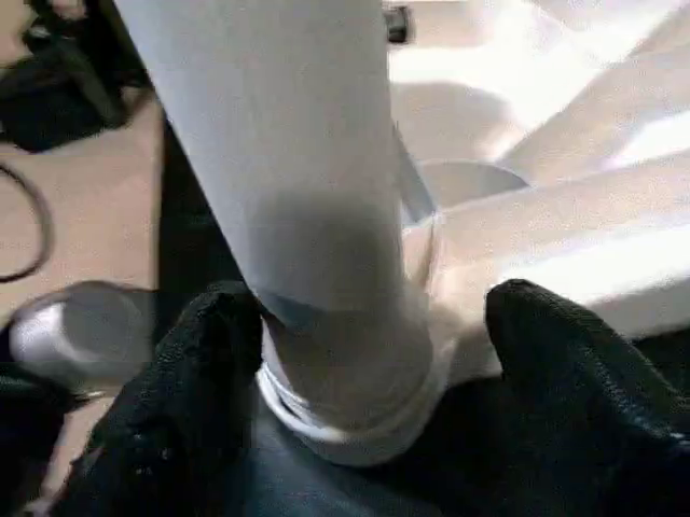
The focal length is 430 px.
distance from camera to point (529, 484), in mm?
roughly 157 mm
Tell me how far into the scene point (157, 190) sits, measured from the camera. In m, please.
roughly 0.298 m
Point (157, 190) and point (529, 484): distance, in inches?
roughly 11.0 in
